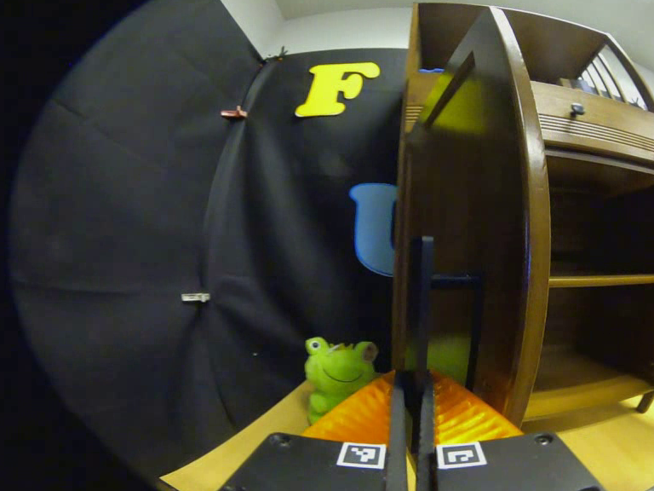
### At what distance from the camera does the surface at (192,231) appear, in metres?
Depth: 0.800 metres.

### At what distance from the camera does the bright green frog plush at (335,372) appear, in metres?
Depth: 0.455 metres.

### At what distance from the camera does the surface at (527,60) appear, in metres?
Depth: 0.522 metres.

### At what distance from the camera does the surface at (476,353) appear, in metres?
Depth: 0.117 metres.

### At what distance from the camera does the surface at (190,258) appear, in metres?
Depth: 0.788 metres.

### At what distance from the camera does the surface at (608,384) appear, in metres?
Depth: 0.259 metres.

